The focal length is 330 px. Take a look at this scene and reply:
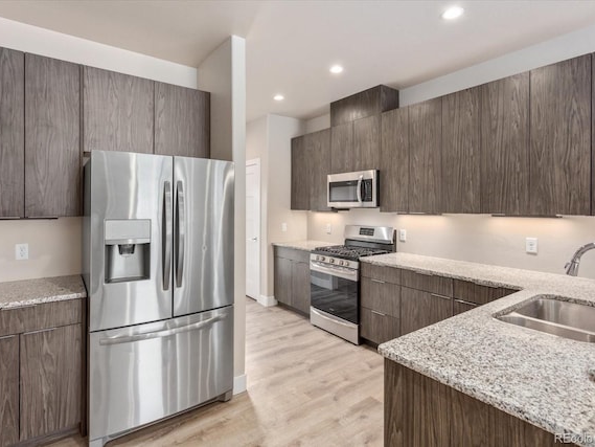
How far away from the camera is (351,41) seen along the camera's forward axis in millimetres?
2677

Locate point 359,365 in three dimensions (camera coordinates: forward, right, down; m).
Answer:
(3.05, 0.57, 1.31)

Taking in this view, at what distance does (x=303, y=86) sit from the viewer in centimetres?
368

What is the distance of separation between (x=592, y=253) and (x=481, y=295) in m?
0.87

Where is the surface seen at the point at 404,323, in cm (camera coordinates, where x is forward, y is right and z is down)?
(306, 98, 93)

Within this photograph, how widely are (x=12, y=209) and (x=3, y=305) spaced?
66cm

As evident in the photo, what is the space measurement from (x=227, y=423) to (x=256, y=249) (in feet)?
9.65

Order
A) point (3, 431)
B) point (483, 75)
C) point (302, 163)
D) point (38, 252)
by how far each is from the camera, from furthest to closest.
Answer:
point (302, 163) → point (483, 75) → point (38, 252) → point (3, 431)

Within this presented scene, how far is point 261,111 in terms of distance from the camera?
181 inches

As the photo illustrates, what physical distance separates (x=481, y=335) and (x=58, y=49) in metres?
3.31

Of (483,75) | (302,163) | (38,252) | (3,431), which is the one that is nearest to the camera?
(3,431)

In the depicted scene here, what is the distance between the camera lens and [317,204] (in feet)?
14.6

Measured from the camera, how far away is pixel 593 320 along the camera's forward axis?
5.84ft

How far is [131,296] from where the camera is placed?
201cm

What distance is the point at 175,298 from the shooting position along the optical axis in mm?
2165

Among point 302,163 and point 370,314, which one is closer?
point 370,314

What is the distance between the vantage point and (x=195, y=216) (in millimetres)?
2245

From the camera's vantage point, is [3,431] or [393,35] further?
[393,35]

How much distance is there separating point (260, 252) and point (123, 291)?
9.66 ft

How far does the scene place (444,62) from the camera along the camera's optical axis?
3.08 meters

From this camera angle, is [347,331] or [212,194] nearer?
[212,194]

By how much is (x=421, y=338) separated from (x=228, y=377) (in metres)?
1.70

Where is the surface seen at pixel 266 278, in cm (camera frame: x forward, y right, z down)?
(484, -47, 82)
